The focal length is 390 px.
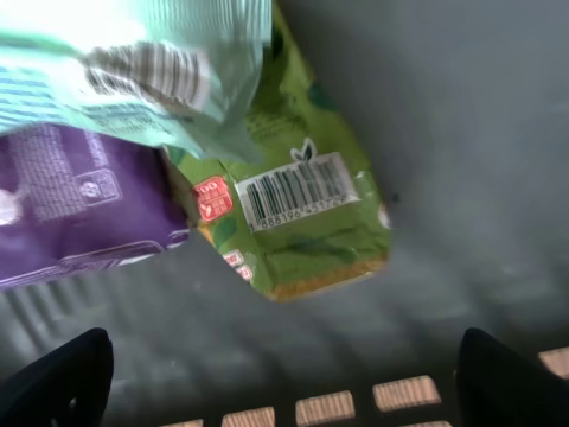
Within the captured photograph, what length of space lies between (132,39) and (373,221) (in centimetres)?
8.7

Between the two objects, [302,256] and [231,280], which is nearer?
[302,256]

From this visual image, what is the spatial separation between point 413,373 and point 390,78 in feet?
0.458

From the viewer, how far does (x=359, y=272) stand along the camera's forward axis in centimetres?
12.7

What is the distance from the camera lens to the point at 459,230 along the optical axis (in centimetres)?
17.1

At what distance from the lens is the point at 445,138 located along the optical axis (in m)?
0.160

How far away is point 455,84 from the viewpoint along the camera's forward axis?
15.4cm

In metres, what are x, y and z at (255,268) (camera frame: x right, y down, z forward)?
(-0.010, 0.018, 0.128)

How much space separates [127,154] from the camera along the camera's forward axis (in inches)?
4.57

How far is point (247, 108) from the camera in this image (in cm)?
10.2

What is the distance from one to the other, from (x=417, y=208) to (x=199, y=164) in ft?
0.319

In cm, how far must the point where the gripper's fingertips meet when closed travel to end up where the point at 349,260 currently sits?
4.4

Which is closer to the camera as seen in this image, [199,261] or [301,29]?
[301,29]

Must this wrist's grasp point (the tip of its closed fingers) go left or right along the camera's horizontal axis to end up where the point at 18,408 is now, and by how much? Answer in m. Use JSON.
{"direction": "left", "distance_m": 0.042}

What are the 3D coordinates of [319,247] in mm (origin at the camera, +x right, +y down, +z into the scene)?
(11, 11, 127)

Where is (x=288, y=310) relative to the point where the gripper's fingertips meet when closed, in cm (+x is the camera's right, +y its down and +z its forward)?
(0.5, 1.2, 9.0)

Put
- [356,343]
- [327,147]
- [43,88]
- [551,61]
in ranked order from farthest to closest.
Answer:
[356,343] > [551,61] > [327,147] > [43,88]

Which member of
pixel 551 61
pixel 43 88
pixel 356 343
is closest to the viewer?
pixel 43 88

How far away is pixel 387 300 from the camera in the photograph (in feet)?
0.596

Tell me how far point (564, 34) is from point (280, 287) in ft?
0.470

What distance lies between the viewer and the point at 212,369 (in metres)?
0.196

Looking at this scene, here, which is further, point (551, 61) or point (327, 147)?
point (551, 61)

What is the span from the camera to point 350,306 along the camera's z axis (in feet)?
0.601

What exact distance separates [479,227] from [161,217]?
0.134 meters

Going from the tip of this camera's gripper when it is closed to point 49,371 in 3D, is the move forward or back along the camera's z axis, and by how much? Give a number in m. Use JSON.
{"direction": "back", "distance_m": 0.024}

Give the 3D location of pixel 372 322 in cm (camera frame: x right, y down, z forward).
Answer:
(4.2, 5.2, 18.5)

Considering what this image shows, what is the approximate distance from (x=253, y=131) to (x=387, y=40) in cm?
7.3
